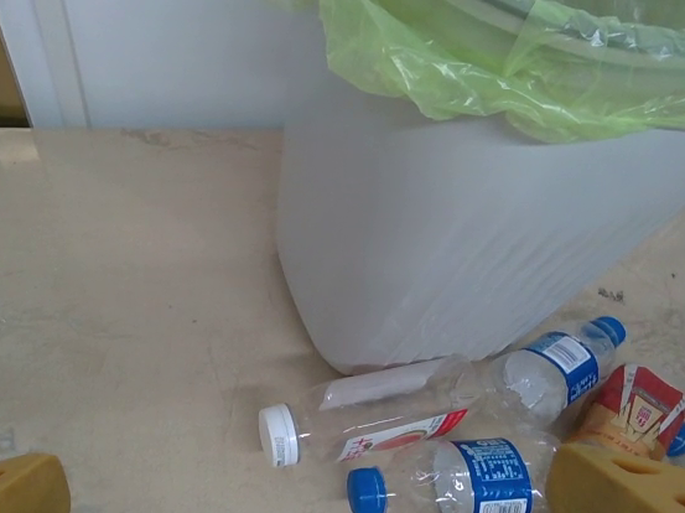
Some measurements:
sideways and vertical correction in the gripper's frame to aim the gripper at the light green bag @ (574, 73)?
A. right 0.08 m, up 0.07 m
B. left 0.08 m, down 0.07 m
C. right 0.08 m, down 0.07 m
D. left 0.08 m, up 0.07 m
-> A
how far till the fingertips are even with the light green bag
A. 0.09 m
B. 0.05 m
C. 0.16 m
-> A
